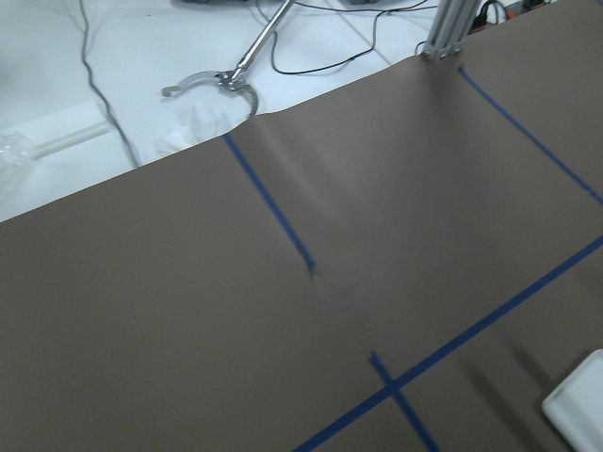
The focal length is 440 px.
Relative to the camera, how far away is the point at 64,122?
0.74 metres

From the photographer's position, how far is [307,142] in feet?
2.04

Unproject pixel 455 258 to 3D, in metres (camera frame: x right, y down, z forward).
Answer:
(0.191, 0.037, 0.544)

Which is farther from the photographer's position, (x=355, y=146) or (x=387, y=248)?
(x=355, y=146)

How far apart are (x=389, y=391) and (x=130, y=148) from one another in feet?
1.80

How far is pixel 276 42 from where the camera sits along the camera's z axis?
88.9 centimetres

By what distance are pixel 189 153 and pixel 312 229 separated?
0.656 feet

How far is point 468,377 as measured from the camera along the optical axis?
47.0cm

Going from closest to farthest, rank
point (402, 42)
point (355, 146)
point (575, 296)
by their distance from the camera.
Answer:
point (575, 296)
point (355, 146)
point (402, 42)

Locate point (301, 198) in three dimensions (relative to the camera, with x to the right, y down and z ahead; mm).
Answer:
(-1, -40, 573)

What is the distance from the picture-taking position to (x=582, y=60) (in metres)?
0.77

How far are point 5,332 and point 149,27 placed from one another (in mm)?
673

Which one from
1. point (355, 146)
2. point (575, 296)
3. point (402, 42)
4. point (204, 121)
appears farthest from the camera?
point (402, 42)

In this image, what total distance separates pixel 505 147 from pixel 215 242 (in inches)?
17.47

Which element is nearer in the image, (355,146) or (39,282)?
(39,282)

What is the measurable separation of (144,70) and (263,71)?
22.2cm

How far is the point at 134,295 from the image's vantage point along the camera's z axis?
0.49 metres

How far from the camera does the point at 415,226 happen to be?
564 millimetres

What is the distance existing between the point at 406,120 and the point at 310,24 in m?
0.41

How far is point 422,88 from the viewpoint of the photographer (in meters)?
0.70

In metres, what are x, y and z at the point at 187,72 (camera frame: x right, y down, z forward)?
(-0.215, -0.293, 0.826)

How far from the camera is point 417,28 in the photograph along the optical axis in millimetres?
948

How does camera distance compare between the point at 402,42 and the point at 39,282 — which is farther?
the point at 402,42
